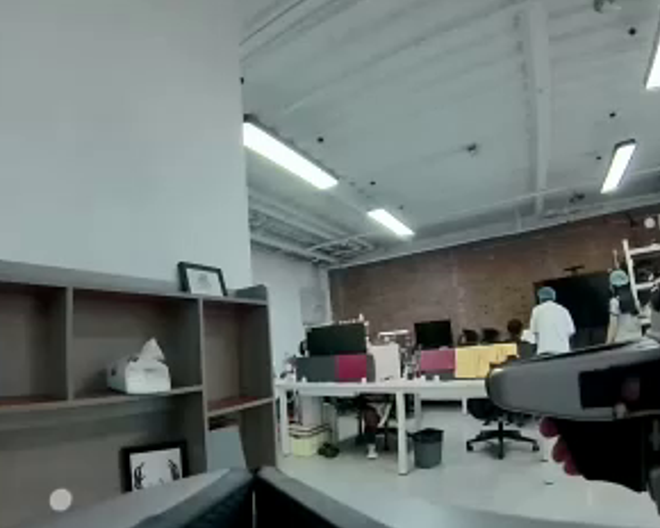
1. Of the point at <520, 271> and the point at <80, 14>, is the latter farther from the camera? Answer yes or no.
No.
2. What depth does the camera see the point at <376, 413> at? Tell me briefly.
10.1 feet.
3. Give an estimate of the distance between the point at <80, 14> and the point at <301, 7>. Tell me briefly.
Somewhere around 4.4 feet.
